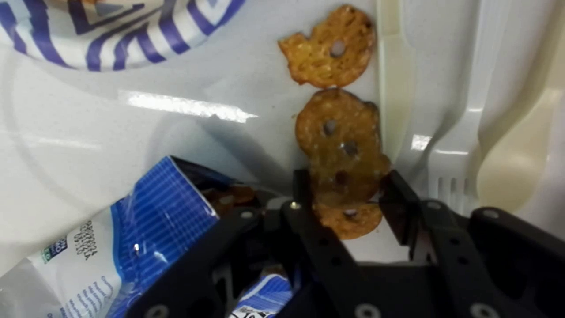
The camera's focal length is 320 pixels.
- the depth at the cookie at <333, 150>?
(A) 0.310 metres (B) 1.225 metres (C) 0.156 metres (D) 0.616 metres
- C
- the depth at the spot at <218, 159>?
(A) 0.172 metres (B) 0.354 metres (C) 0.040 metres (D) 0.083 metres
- A
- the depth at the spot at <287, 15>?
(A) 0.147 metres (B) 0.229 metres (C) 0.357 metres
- A
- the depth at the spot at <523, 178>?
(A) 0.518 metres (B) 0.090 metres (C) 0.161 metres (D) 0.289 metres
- C
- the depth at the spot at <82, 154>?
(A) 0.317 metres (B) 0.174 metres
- B
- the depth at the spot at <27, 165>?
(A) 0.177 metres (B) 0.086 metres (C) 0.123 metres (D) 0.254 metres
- A
